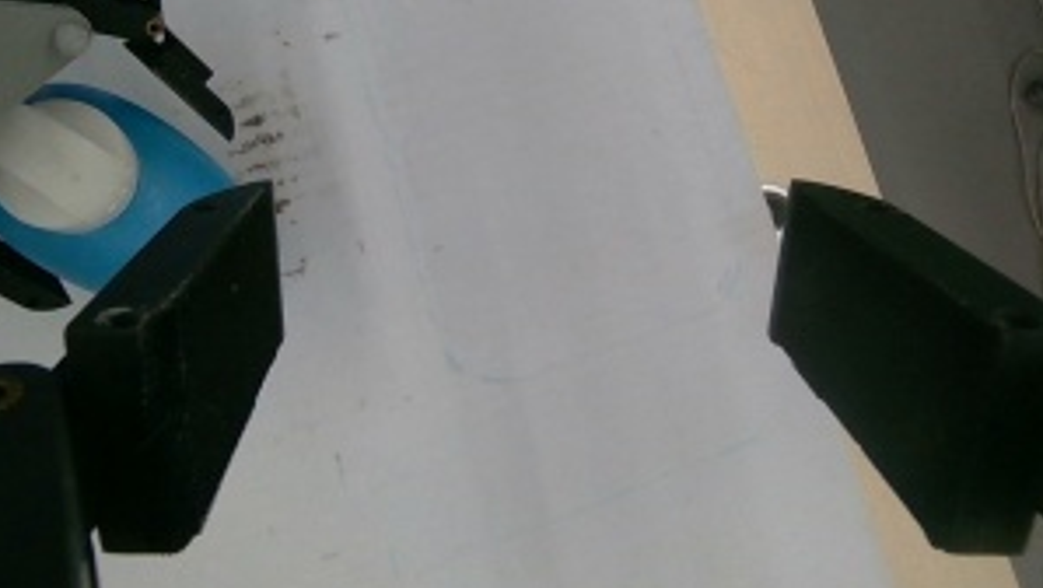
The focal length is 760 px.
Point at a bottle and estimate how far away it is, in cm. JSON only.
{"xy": [176, 176], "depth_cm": 21.2}
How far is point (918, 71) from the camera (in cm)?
128.9
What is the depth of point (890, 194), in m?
1.242
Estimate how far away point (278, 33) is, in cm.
39.8
